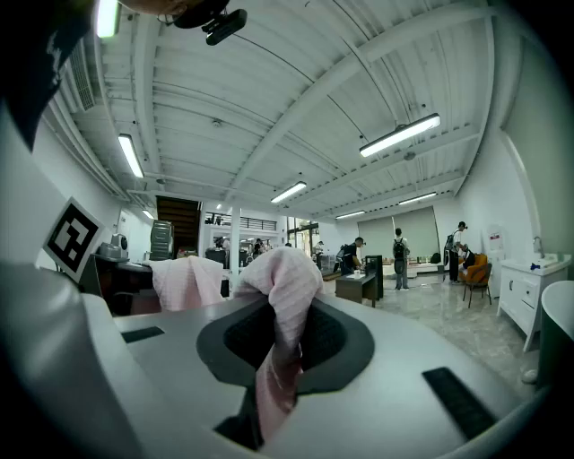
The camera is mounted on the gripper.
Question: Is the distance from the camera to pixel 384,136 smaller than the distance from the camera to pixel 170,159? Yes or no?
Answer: Yes.

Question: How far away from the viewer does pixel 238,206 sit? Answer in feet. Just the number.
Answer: 13.4

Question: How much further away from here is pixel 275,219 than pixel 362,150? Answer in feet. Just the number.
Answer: 11.3

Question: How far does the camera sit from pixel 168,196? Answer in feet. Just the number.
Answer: 11.0

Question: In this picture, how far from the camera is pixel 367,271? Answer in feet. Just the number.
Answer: 7.2

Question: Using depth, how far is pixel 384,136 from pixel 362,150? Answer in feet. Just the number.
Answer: 1.1

